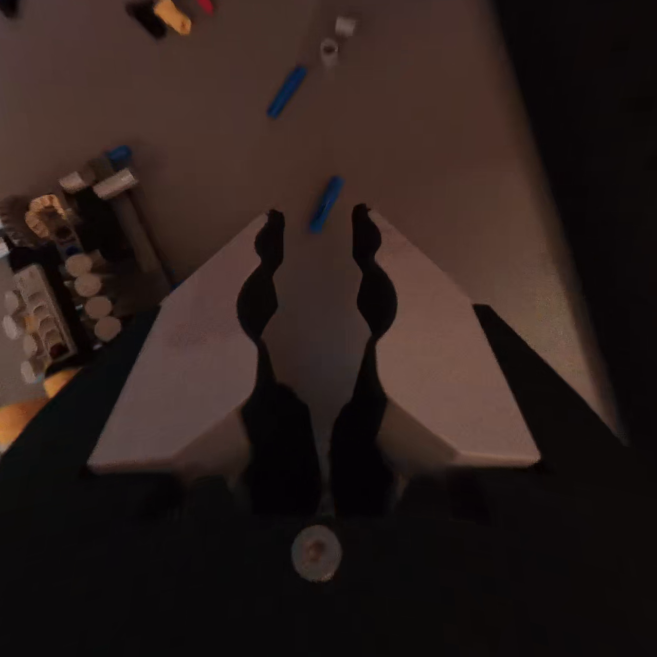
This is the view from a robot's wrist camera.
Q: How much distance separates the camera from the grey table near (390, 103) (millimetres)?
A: Its depth is about 161 millimetres.
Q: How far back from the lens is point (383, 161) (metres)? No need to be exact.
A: About 0.16 metres.
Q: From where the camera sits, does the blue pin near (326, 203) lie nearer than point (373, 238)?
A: no
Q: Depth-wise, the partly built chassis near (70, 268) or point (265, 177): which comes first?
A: The partly built chassis near (70, 268), by the look of it.
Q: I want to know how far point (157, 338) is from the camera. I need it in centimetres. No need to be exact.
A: Close to 9 centimetres.
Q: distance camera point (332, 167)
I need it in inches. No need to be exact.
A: Looks like 6 inches.
